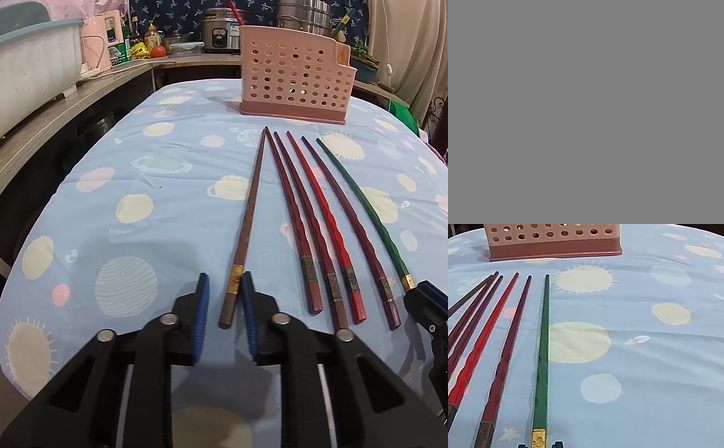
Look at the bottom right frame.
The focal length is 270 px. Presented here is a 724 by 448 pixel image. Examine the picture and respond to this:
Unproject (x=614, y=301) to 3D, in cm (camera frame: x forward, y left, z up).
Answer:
(24.7, -2.7, 3.2)

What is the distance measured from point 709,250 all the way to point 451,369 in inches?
16.96

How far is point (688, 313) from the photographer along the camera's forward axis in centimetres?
23.1

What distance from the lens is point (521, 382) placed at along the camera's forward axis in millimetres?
163

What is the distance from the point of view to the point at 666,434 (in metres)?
0.13

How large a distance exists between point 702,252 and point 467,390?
39.7 cm

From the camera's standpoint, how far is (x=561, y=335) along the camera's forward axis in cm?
20.5

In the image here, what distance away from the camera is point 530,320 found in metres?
0.22

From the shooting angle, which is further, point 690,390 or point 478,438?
point 690,390

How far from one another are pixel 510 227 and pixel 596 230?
0.11 metres

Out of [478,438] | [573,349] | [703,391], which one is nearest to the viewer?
[478,438]

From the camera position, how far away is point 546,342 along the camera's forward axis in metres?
0.19

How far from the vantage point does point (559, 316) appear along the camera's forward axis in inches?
8.91

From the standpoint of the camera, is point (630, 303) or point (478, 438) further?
point (630, 303)

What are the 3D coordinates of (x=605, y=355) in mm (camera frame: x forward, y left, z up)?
(185, -14, -13)

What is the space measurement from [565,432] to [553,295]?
0.15 meters

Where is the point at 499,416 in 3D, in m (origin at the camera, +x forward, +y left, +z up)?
(0.141, 0.049, -0.045)

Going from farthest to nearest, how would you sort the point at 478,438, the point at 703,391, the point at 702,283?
the point at 702,283, the point at 703,391, the point at 478,438

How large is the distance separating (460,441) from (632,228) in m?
0.49

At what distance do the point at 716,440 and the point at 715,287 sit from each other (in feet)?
0.67

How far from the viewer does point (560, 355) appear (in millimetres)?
185

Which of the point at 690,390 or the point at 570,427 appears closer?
the point at 570,427

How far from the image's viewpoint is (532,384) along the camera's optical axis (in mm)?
163
